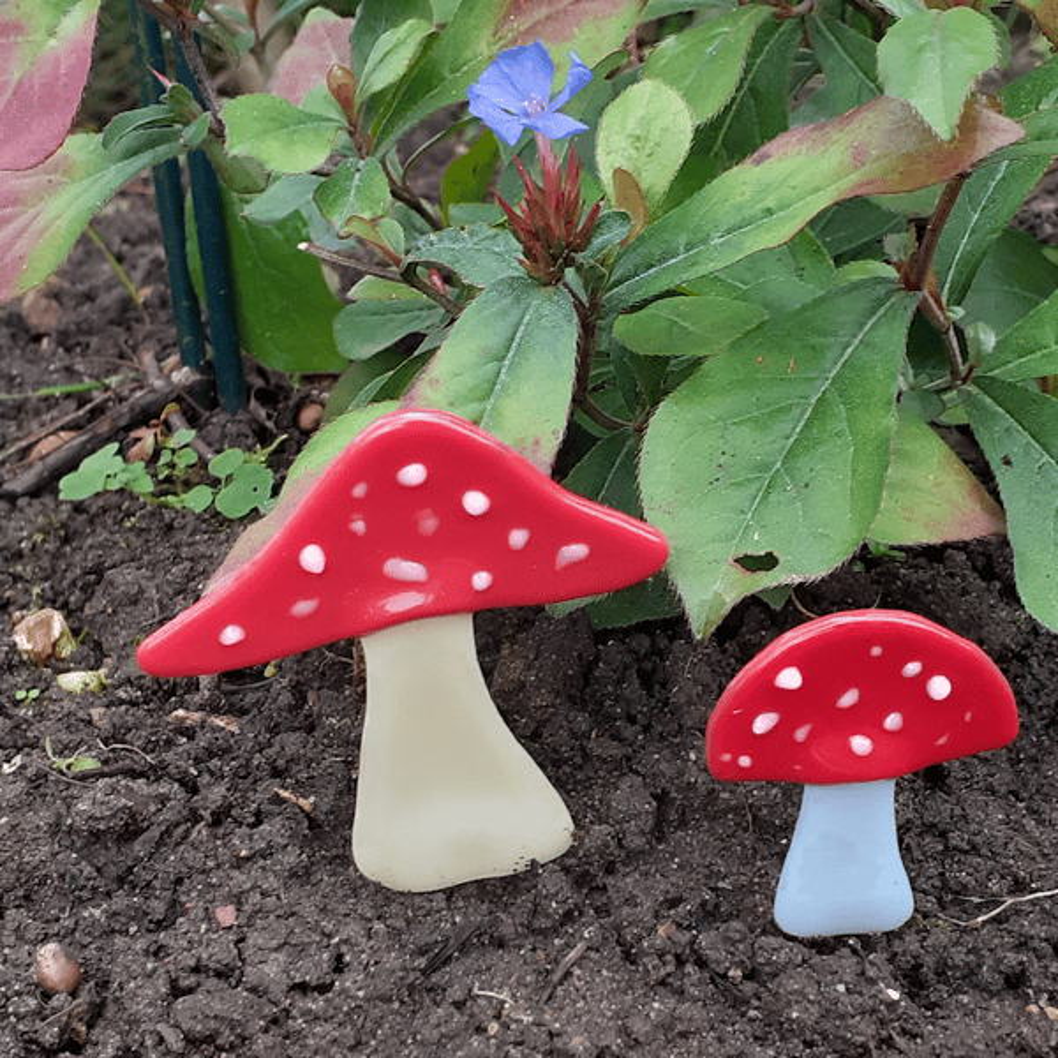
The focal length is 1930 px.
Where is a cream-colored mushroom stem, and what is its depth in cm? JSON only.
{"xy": [445, 769], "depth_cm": 36.4}
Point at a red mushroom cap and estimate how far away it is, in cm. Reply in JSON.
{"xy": [408, 547], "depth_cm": 33.8}
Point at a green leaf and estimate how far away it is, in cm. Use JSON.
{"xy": [799, 191], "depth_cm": 33.9}
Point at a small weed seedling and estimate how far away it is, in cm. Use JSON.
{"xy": [177, 476], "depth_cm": 48.3}
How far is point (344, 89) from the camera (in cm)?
37.0
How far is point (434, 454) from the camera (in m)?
0.325
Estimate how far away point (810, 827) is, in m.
0.356
